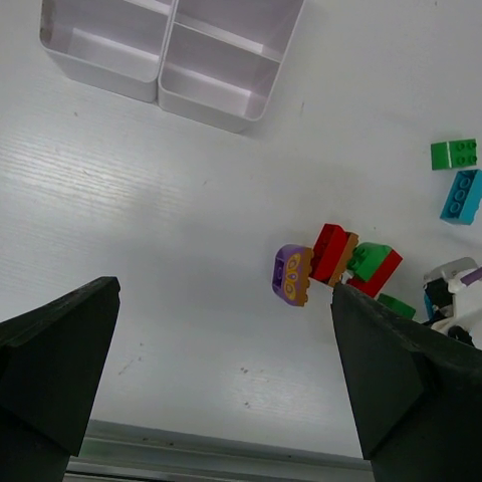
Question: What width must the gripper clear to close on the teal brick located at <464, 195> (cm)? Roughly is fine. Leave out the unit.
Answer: 4

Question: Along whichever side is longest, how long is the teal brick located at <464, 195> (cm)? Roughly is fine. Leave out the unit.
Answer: 7

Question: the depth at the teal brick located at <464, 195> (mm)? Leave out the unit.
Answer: 459

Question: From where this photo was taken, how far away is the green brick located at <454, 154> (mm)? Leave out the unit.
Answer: 457

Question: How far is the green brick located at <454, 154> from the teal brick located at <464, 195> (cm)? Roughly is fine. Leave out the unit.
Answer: 5

